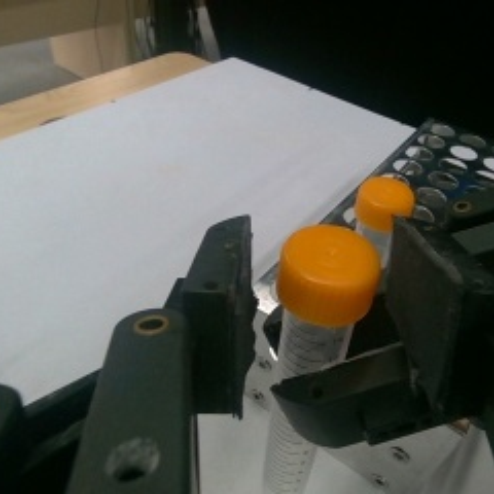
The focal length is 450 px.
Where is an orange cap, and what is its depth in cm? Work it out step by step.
Position in the image: (328, 262)
Opposite edges: (280, 263), (376, 287)
Span in pixels = √((376 − 280)² + (287 − 263)²) = 99 px
Real span ≈ 2.1 cm
Distance from the camera = focal length × real span ÷ span in pixels = 450 × 2.1 ÷ 99 = 9.5 cm
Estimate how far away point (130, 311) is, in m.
0.272
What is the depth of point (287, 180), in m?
0.394
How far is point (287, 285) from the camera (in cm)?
9.4
